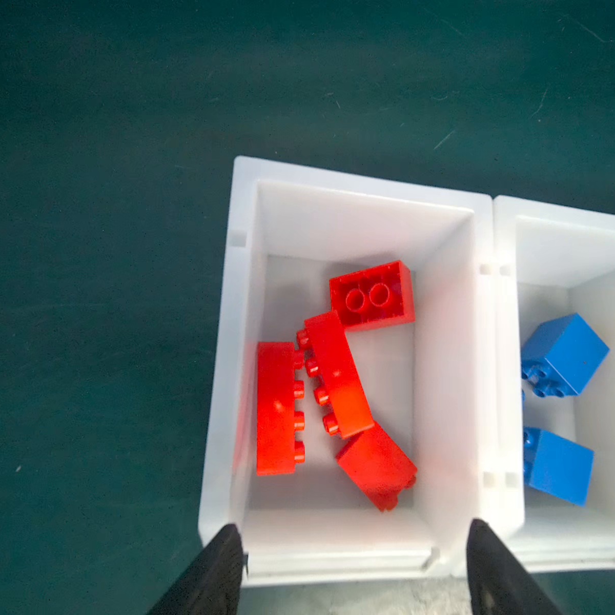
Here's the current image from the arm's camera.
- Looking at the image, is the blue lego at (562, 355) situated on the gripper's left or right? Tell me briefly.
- The blue lego at (562, 355)? right.
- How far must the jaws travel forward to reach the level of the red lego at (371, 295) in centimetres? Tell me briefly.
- Approx. 12.7cm.
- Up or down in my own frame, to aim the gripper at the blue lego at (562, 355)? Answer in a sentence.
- For pointing at the blue lego at (562, 355), the required vertical shift in the gripper frame is down.
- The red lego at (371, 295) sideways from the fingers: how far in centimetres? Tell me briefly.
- For the red lego at (371, 295): 1.0cm to the right.
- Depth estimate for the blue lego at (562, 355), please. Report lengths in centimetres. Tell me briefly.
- Close to 20.8cm.
